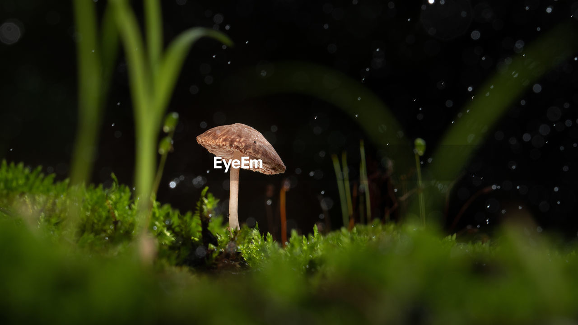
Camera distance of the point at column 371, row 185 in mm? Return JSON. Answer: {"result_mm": 136}
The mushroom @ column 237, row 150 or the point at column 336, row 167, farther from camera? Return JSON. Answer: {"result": "point at column 336, row 167"}
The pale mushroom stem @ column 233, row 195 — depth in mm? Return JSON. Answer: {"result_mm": 122}
